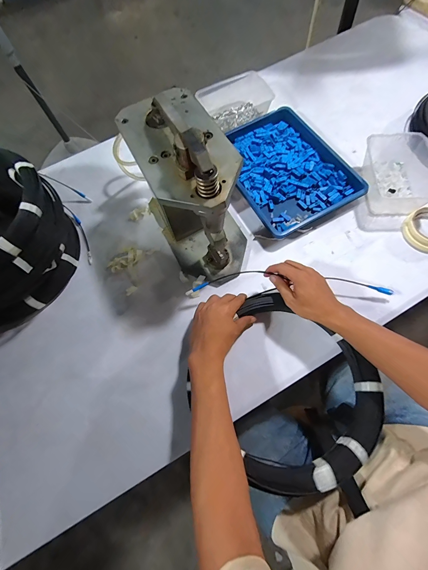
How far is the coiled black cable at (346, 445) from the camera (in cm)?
41.9
